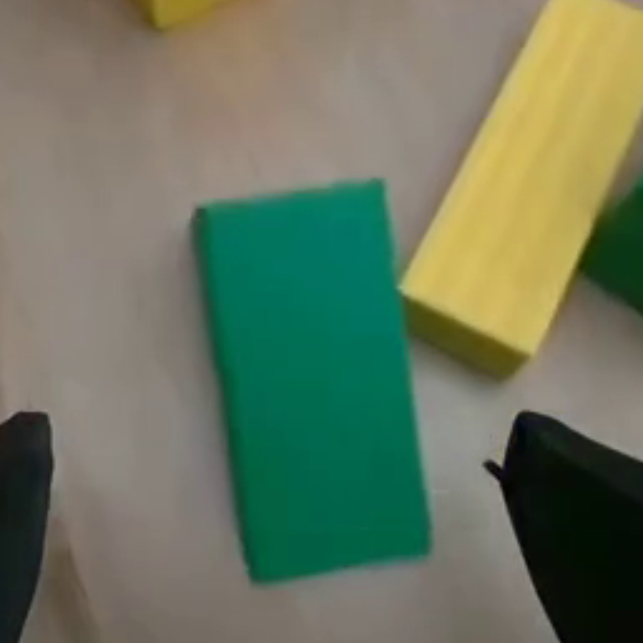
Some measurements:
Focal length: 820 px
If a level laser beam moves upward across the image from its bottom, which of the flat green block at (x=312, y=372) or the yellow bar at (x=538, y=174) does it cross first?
the flat green block
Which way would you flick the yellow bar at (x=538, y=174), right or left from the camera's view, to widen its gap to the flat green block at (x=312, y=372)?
right
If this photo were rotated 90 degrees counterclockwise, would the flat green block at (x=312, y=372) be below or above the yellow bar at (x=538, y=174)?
below
